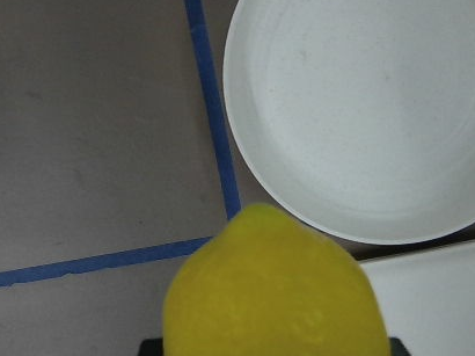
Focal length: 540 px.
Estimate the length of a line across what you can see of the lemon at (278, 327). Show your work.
True size: about 5.5 cm
Edge pixels: (163, 327), (384, 327)
Size in pixels = 384 - 163 = 221 px
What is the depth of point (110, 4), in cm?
32.1
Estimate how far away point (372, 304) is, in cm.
13.7
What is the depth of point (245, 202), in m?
0.347
